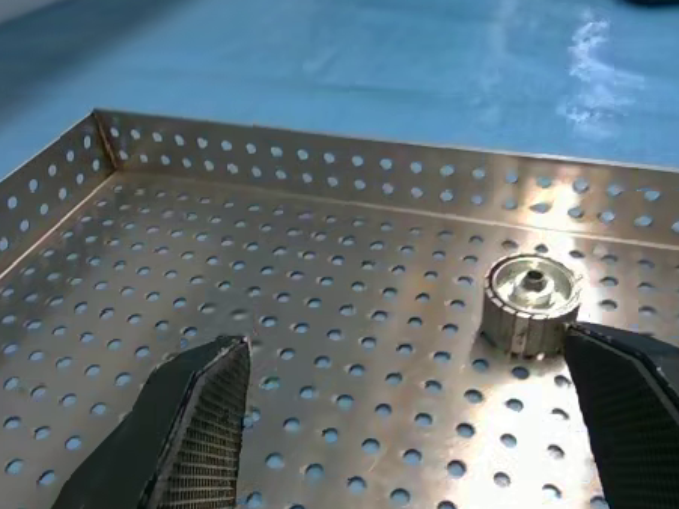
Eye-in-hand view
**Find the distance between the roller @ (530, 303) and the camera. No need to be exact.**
The roller @ (530, 303) sits about 21cm away.

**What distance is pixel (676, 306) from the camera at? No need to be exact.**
Looks like 24cm.

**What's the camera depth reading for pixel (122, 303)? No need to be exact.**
About 26cm from the camera.

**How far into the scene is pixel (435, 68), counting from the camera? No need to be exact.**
42cm or so.

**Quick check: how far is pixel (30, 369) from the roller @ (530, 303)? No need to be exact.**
Somewhere around 20cm.

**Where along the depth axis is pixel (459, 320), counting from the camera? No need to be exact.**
It's 24cm away.

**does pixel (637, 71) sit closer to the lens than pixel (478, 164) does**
No.

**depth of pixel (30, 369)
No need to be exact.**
Estimated at 24cm.

